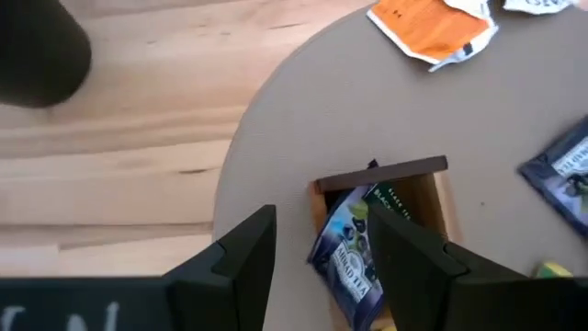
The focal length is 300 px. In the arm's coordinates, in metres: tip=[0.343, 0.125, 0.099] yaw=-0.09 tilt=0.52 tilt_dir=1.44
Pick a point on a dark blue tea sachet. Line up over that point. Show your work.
Dark blue tea sachet: at (354, 253)
Where the gripper would land: (312, 220)
Offset right in the picture ≈ 0.020 m
Offset up in the picture ≈ -0.016 m
Picture right, in the arm's axes = (cos(yaw), sin(yaw)) = (cos(-0.09), sin(-0.09)) = (0.996, -0.090)
Picture up, in the arm's axes = (-sin(yaw), cos(yaw)) = (0.090, 0.996)
Move = offset right · picture right + offset up · picture up = 0.020 · (0.996, -0.090) + (-0.016) · (0.090, 0.996) = (0.018, -0.018) m
New position = tip + move = (0.343, 0.125) + (0.018, -0.018) = (0.361, 0.107) m
Distance to move = √(0.018² + (-0.018)²) = 0.025 m
Lined up before moving (within 0.02 m)? 0.025 ≥ 0.02, so no
